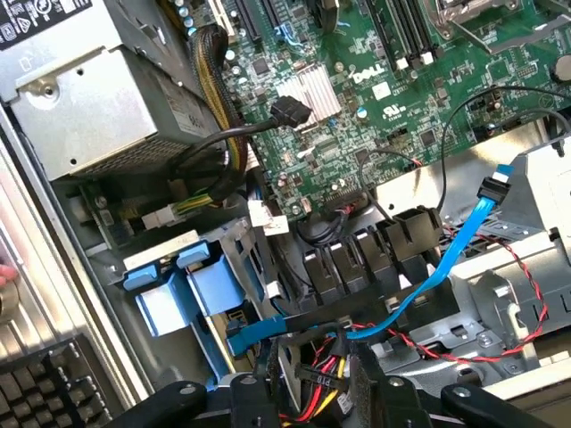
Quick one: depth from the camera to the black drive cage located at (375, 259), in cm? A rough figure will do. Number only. 25
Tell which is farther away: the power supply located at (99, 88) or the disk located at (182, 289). disk
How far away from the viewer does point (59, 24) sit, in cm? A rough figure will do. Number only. 16
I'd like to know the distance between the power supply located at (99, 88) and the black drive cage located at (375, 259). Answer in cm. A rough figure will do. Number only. 20
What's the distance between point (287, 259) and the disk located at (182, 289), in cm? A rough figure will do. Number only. 14
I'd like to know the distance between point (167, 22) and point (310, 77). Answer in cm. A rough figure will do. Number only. 13
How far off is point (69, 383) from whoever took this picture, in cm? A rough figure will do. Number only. 35
